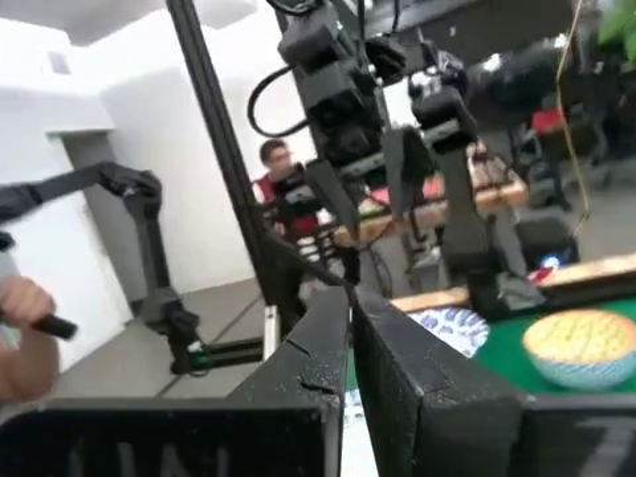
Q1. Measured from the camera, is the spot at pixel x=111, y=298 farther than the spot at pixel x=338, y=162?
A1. Yes

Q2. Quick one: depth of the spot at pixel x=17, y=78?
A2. 316 cm

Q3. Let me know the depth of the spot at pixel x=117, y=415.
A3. 3 cm

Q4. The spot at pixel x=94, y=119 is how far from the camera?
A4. 372 cm

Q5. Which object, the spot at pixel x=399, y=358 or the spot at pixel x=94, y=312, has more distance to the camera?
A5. The spot at pixel x=94, y=312

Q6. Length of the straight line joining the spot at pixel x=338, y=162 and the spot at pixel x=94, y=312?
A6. 374 cm

